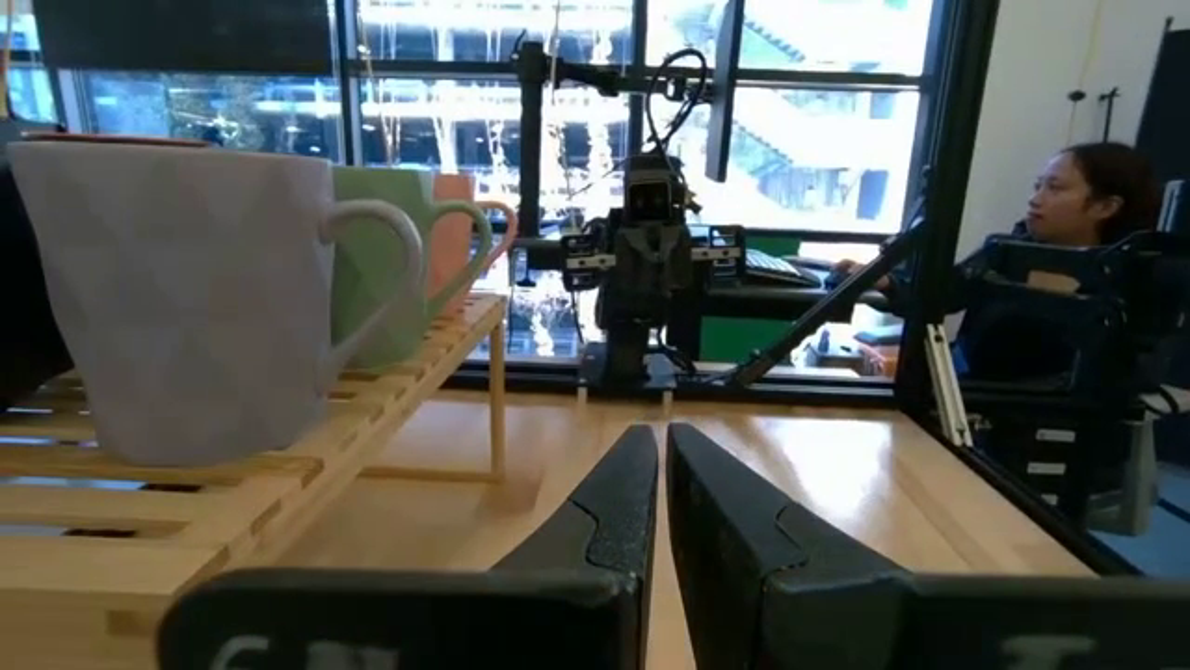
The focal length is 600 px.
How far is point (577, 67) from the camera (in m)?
1.31
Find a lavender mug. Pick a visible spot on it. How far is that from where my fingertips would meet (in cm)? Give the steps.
Where the fingertips would meet: at (656, 446), depth ≈ 11.0 cm
Lavender mug: at (186, 296), depth ≈ 17.6 cm
Ahead = object depth − fingertip depth = 17.6 − 11.0 = 6.6 cm
Right of the fingertips ≈ -13.2 cm
Down from the fingertips ≈ -3.2 cm
Distance = √(ahead² + right² + down²) = √(6.6² + (-13.2)² + (-3.2)²) = 15.1 cm
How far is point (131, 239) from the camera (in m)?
0.17
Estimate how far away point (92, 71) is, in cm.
309.5
